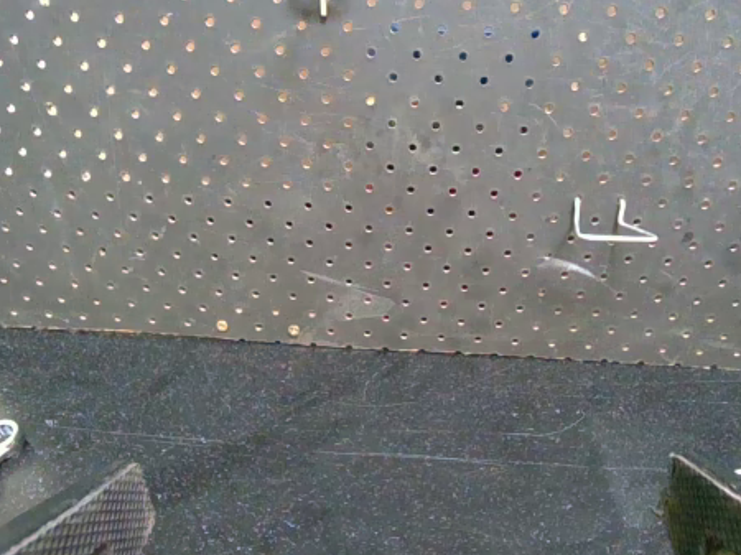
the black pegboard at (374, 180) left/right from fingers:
left 2.8 cm
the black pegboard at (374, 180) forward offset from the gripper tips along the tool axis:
25.3 cm
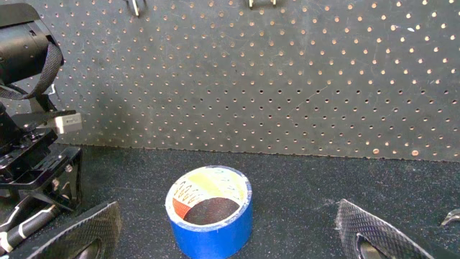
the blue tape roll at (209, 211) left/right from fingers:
left 2.6 cm
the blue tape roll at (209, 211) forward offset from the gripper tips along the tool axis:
13.4 cm
